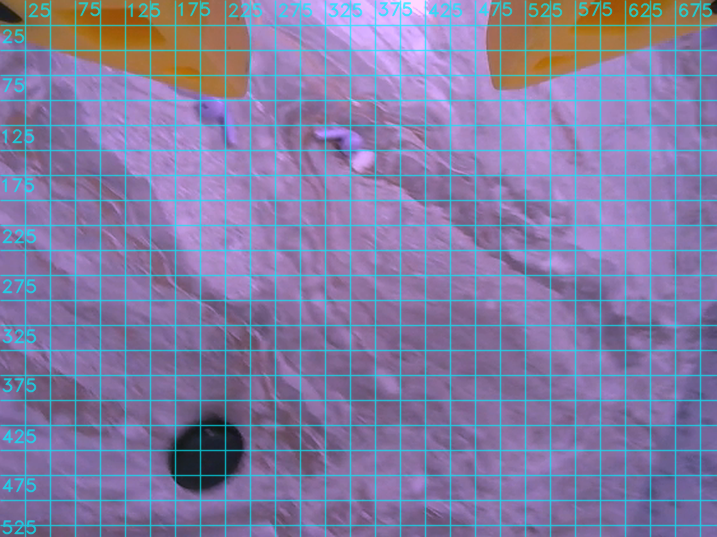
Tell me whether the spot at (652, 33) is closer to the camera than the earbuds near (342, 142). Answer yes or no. yes
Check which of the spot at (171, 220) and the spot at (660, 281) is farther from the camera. the spot at (660, 281)
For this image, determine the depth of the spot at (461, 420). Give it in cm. 45.0 cm
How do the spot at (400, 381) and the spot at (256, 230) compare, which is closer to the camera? the spot at (256, 230)
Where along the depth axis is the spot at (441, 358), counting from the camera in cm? 42.3 cm
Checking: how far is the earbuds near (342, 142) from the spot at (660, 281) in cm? 41.1 cm
